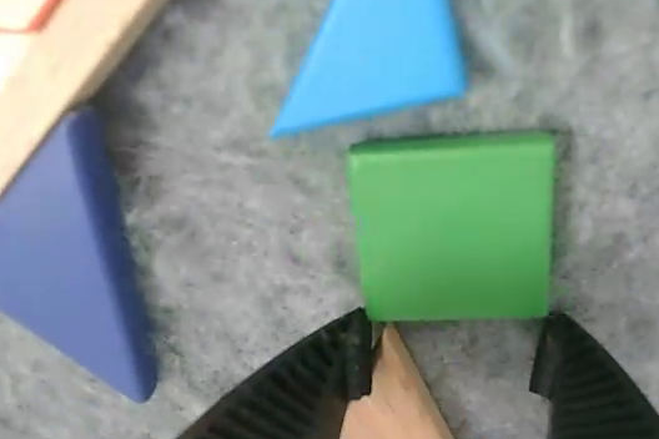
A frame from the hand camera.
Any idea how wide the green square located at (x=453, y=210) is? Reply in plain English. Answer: The green square located at (x=453, y=210): about 3.5 cm.
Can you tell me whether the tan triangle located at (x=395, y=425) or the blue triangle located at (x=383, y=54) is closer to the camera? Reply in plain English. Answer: The closer one is the blue triangle.
